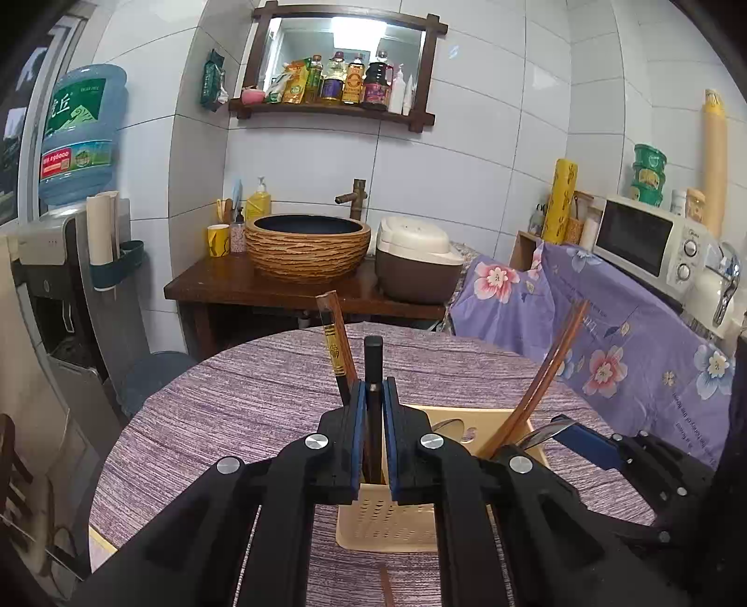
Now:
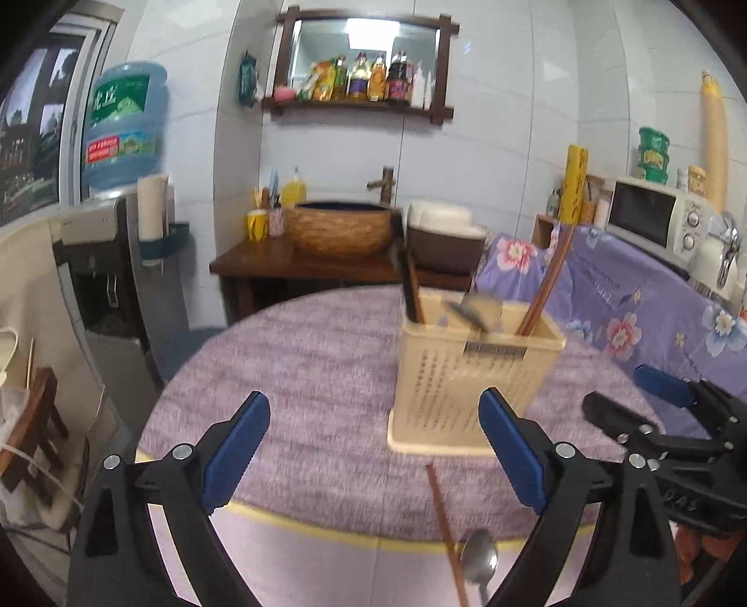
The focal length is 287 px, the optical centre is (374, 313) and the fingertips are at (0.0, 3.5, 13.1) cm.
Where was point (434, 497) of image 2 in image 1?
[386, 600]
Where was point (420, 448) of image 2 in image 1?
[371, 549]
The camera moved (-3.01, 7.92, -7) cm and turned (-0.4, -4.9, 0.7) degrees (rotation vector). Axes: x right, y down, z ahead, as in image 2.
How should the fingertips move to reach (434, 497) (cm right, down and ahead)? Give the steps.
Same point in image 1: (386, 600)
Lens distortion: too large to triangulate
Estimated depth ≈ 22.8 cm
Right of the camera ≈ 5.7 cm
Down from the camera ≈ 17.5 cm
Offset = (right, down, depth) - fingertips = (5.7, 17.5, 22.8) - (0.0, 3.5, 13.1) = (5.7, 14.0, 9.7) cm
Between the fingers? no
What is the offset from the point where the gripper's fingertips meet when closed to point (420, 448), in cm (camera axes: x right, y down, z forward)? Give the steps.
Same point in image 1: (371, 549)
Lens distortion: too large to triangulate
Estimated depth ≈ 27.9 cm
Right of the camera ≈ 4.9 cm
Down from the camera ≈ 14.4 cm
Offset = (right, down, depth) - fingertips = (4.9, 14.4, 27.9) - (0.0, 3.5, 13.1) = (4.9, 10.9, 14.8) cm
Between the fingers? no
